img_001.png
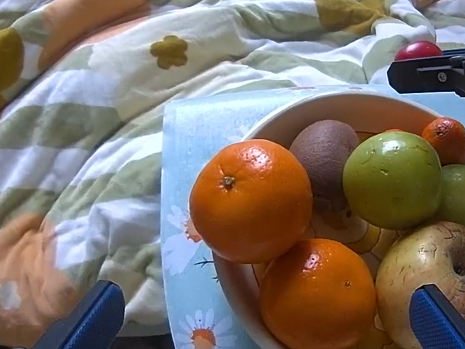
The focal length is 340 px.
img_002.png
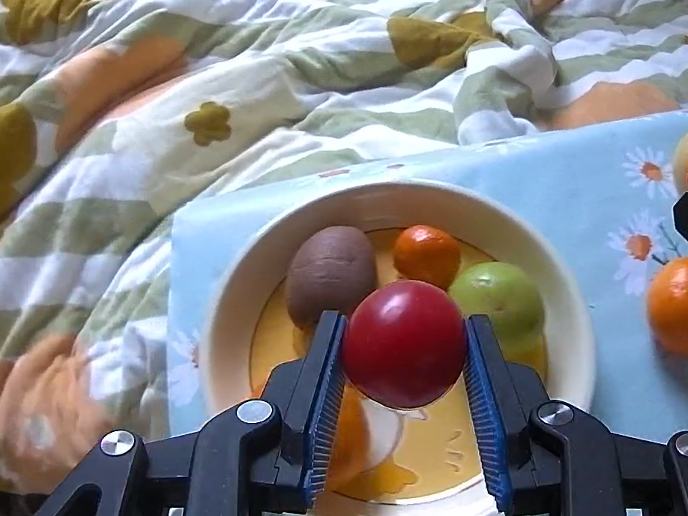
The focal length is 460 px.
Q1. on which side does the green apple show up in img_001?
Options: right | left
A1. right

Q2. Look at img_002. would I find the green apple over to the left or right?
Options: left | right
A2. right

